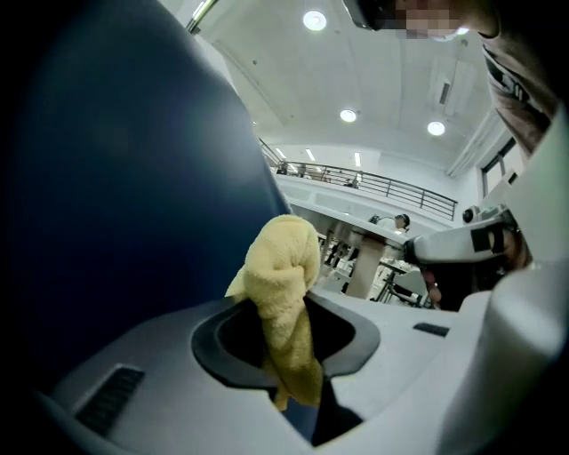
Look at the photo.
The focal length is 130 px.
Is the surface at 345,148 nearer to the camera than the surface at 377,126, or the other way round? Return JSON. Answer: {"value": "surface at 377,126"}
Is distance camera to the surface at 360,184 smaller than 6 m? Return JSON. Answer: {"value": true}
How far off is the surface at 322,124 from whoever took this picture in metres? Return JSON. Answer: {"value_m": 5.39}
